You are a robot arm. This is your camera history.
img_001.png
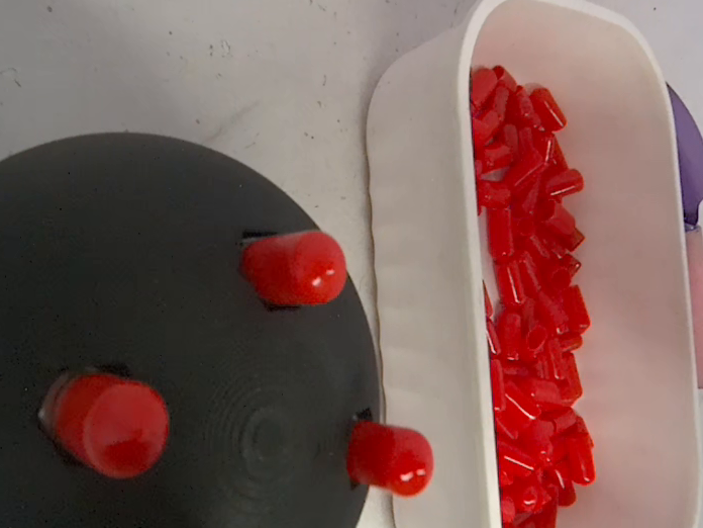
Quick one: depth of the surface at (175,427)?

Roughly 108 mm.

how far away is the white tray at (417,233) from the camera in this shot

Roughly 264 mm.

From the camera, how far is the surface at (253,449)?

Roughly 117 mm.

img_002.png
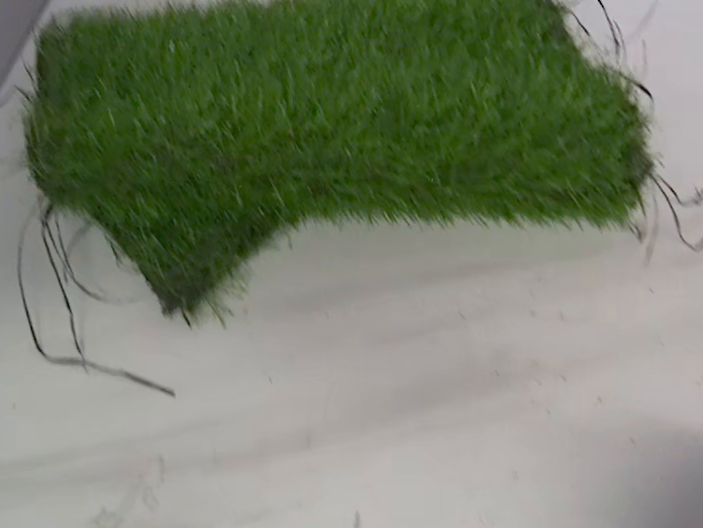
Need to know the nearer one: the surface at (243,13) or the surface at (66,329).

The surface at (66,329).

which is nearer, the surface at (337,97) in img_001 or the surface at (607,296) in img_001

The surface at (337,97) in img_001.

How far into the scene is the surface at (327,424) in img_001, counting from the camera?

Roughly 129 mm.

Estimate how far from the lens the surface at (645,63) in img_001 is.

Roughly 335 mm.

